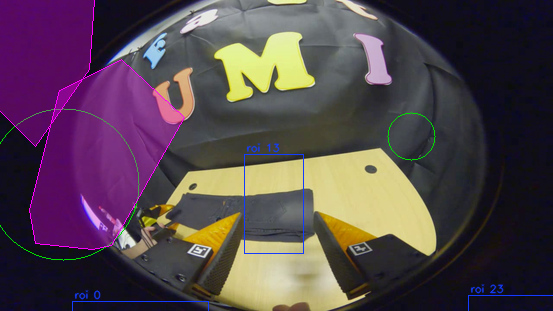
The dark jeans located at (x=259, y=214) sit 40.1 cm from the camera.
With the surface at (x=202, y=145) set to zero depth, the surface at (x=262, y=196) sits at -15.4 cm.
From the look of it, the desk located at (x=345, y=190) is 42.2 cm from the camera.
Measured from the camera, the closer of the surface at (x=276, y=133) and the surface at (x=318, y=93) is the surface at (x=318, y=93).
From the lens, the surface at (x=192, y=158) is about 67.9 cm away.
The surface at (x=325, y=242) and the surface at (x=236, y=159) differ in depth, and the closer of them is the surface at (x=325, y=242).
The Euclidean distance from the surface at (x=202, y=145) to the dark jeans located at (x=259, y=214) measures 47.3 cm.
